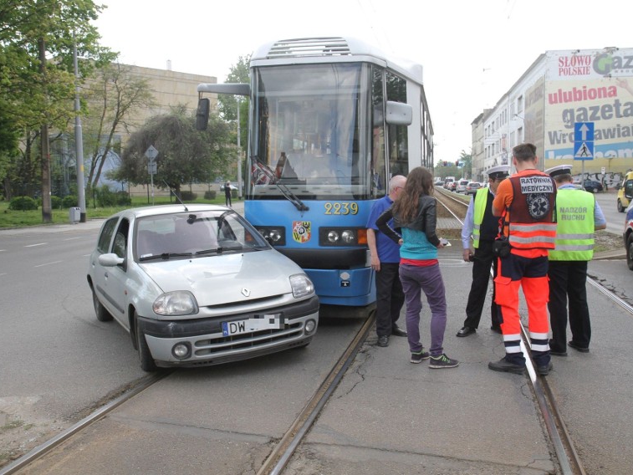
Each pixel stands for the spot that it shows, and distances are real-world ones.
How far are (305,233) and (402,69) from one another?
275 cm

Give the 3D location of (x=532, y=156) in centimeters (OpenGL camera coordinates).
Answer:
(185, 69, -503)

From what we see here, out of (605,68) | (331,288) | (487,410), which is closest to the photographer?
(487,410)

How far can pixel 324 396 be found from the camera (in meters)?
4.49

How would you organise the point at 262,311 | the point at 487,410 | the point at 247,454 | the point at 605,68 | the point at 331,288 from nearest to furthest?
the point at 247,454 < the point at 487,410 < the point at 262,311 < the point at 331,288 < the point at 605,68

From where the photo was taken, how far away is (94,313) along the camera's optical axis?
7832mm

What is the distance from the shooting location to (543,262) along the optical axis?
497 cm

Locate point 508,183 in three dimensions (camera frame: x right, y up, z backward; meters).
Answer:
(1.62, 0.46, -4.94)

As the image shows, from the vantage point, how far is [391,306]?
6470 mm

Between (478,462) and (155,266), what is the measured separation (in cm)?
343

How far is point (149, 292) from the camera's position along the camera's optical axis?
506 centimetres

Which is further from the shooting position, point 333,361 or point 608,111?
point 608,111

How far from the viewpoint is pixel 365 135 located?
6.70m

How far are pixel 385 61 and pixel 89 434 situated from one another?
5206mm

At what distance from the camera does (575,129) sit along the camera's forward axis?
15.5 meters

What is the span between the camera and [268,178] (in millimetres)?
6891

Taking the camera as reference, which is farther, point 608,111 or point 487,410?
point 608,111

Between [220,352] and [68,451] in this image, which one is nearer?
[68,451]

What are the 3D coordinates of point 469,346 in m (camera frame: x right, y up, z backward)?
(1.55, -1.11, -5.94)

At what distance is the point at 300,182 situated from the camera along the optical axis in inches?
266

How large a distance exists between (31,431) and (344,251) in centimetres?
357

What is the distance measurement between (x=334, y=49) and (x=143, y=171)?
1463 inches

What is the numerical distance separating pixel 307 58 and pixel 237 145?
138 feet
